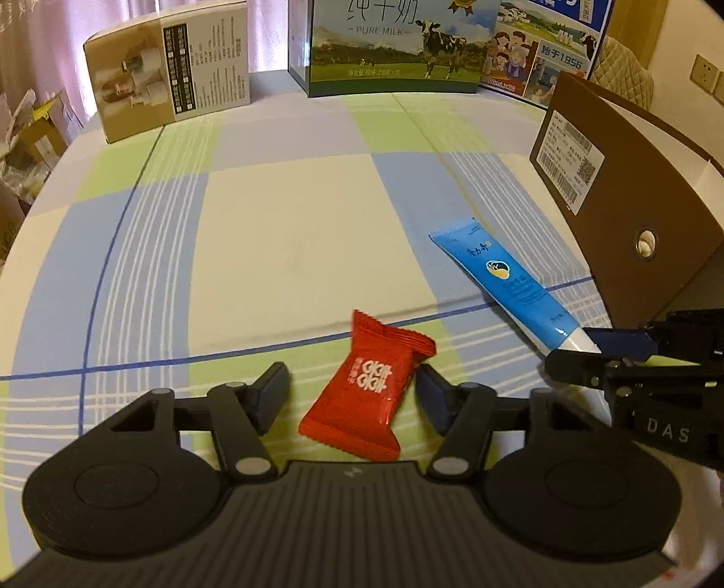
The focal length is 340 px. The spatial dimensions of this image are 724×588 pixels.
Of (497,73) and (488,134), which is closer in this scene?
(488,134)

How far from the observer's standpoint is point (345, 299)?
198 millimetres

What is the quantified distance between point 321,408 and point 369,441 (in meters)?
0.026

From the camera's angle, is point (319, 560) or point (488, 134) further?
point (488, 134)

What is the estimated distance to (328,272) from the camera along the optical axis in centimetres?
20.9

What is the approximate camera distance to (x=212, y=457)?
135mm

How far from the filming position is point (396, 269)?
0.215 meters

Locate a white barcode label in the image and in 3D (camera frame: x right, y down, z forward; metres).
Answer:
(573,163), at (0.204, -0.116, 0.249)

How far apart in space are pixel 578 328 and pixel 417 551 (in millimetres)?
176

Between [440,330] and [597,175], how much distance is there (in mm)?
197

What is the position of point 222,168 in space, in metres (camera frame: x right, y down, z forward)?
(-0.114, -0.105, 0.267)

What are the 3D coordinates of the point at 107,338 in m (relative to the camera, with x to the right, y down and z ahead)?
(-0.150, 0.030, 0.164)

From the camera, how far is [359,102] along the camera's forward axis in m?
0.370

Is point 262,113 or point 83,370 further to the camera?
point 262,113

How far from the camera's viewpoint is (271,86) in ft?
1.284

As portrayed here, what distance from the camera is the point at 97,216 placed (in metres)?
0.223

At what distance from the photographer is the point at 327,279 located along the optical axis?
0.675ft

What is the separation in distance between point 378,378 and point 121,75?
38.1cm
